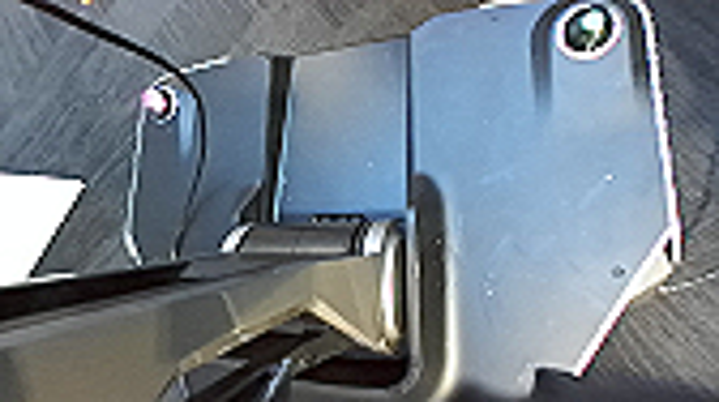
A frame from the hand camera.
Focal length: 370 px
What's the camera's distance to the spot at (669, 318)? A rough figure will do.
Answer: 21 inches
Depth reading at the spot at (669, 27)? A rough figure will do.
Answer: 22 inches
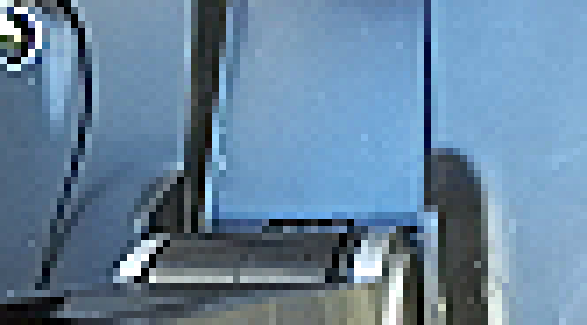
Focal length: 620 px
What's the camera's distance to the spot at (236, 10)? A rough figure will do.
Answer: 22 inches
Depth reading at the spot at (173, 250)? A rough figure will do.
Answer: 15 inches
